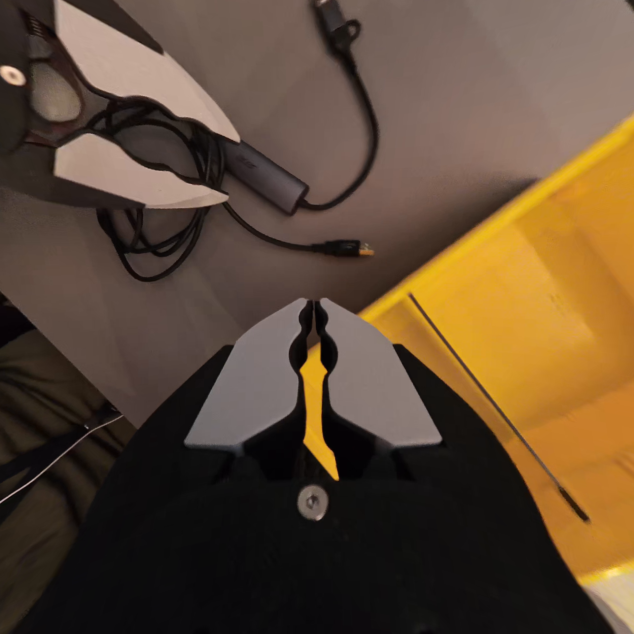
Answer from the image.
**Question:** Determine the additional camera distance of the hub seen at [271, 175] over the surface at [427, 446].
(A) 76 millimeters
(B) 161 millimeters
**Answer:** (B)

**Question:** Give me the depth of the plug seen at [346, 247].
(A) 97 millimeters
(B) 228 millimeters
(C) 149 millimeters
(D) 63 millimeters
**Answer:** (B)

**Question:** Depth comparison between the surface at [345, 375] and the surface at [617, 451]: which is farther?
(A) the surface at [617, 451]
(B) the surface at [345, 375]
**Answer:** (A)

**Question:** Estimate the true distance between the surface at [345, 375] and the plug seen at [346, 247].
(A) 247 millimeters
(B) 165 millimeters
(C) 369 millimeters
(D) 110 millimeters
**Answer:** (B)

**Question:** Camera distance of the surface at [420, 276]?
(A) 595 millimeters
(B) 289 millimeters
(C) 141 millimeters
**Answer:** (C)

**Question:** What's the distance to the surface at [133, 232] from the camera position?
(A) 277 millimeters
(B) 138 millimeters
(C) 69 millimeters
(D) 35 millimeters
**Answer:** (A)

